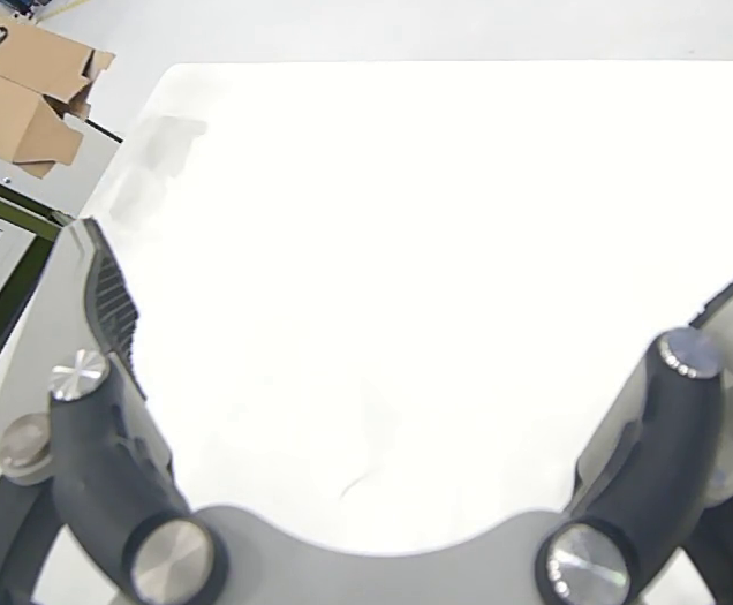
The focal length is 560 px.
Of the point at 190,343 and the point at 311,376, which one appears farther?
the point at 190,343

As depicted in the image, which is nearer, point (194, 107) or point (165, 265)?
point (165, 265)

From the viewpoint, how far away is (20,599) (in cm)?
8.0

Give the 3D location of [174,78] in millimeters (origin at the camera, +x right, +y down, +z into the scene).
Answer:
(-282, -322, 768)

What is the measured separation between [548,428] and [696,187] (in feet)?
0.457

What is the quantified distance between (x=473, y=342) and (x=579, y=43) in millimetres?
1042

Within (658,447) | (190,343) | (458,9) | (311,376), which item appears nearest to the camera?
(658,447)

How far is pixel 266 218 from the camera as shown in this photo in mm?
496

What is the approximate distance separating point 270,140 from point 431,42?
41.90 inches

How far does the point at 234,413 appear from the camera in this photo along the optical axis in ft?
1.434

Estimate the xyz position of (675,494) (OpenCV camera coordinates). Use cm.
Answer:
(3.6, 2.3, 6.6)

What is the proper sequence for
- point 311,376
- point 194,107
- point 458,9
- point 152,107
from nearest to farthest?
point 311,376, point 194,107, point 152,107, point 458,9

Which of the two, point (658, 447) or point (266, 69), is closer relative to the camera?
point (658, 447)

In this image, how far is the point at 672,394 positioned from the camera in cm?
7.2

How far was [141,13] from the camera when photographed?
3231 millimetres

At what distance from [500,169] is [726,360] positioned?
0.929 feet

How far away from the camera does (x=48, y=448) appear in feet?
0.279

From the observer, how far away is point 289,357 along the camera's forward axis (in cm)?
41.6

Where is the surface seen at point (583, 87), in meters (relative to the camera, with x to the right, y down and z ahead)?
(0.134, -0.132, 0.313)

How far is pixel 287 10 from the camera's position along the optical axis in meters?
2.001

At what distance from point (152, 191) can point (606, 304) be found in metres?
0.566

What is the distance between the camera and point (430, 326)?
13.42 inches

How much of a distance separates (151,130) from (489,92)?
21.60 inches
